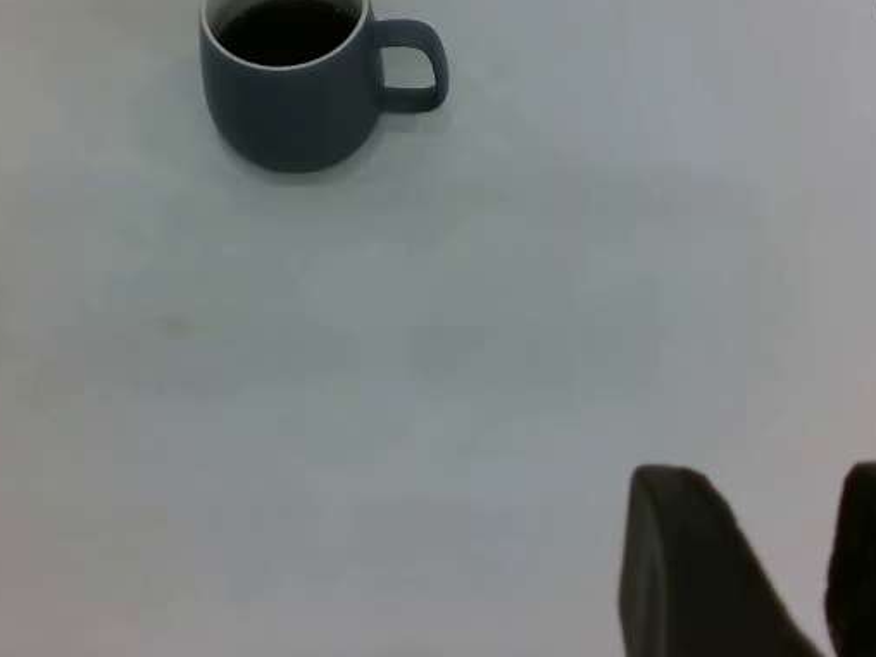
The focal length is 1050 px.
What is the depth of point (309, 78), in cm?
49.3
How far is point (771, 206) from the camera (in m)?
0.56
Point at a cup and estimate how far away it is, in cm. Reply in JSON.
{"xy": [292, 88], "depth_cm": 49.6}
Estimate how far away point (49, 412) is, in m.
0.50
